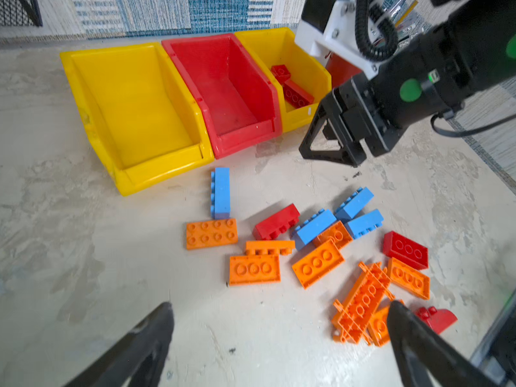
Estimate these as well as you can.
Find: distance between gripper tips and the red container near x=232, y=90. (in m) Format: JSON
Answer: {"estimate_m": 0.404}
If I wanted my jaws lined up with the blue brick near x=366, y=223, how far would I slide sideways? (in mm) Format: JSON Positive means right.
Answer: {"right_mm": 133}
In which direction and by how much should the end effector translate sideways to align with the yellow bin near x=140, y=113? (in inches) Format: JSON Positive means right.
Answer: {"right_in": -8.6}
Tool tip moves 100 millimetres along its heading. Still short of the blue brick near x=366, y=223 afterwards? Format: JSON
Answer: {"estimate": true}
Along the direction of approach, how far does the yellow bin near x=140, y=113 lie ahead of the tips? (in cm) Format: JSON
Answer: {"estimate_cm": 29.9}
